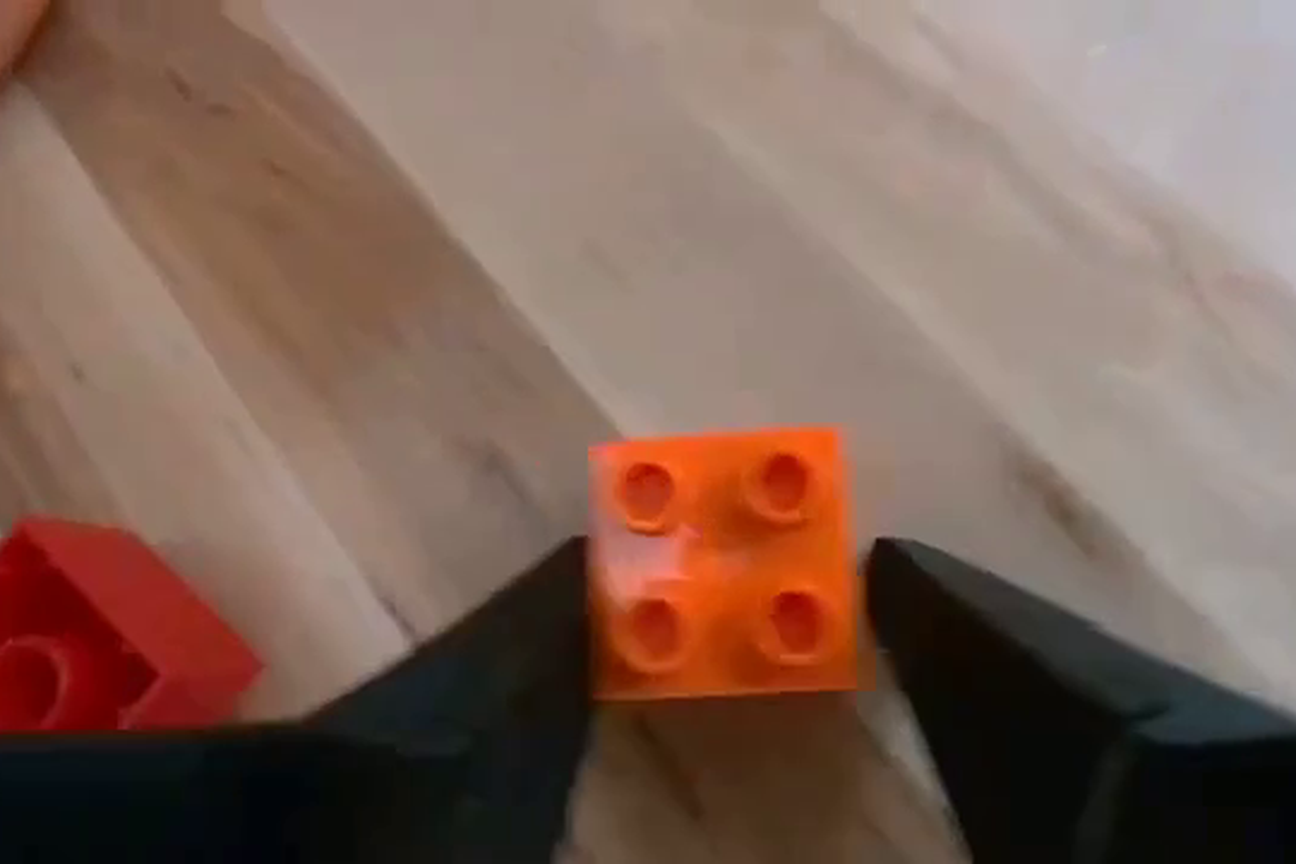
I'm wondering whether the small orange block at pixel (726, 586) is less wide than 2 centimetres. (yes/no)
no
